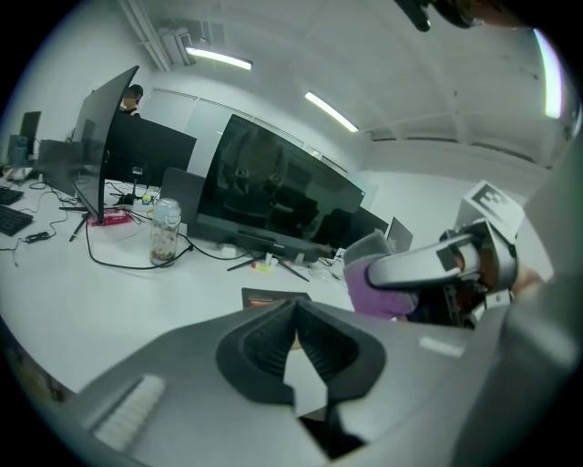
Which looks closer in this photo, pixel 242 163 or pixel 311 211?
pixel 242 163

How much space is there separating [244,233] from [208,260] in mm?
159

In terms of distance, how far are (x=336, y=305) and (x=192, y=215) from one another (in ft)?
2.150

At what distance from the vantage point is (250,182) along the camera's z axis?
1.328 ft

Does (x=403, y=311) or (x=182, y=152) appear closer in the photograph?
(x=403, y=311)

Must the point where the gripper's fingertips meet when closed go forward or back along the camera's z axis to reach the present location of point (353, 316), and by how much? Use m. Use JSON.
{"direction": "back", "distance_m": 0.042}

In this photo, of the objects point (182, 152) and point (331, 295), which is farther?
point (182, 152)

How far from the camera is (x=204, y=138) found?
213.2 cm

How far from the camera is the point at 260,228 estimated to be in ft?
1.564

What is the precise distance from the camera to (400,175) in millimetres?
2481

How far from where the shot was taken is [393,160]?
2.690m

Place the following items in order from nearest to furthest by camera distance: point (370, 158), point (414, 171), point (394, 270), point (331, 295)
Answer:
point (394, 270)
point (331, 295)
point (414, 171)
point (370, 158)

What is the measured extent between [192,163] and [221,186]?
9.528 feet

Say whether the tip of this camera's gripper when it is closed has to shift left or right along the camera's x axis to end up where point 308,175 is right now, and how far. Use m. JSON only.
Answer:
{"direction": "right", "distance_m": 0.040}

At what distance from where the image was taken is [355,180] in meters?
3.344

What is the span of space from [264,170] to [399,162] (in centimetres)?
359.9

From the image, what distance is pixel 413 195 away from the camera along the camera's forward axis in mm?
2189

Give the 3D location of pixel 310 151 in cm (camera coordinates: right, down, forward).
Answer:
(35.8, -189.6, 294.0)

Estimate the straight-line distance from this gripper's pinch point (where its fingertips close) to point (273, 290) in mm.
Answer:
347

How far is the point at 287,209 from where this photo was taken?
19.22 inches

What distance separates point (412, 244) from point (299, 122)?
11.200 ft

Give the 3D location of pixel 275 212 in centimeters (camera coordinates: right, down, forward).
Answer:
(-6.8, -7.0, 47.6)

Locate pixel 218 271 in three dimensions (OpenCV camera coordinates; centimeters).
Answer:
(-24.6, 12.4, 39.9)

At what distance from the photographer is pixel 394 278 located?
94mm

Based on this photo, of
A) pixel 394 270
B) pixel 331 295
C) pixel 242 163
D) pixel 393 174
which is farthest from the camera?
pixel 393 174

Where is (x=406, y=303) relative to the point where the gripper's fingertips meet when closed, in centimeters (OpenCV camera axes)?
(9.6, 1.2, -1.1)

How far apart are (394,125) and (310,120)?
1.948 m
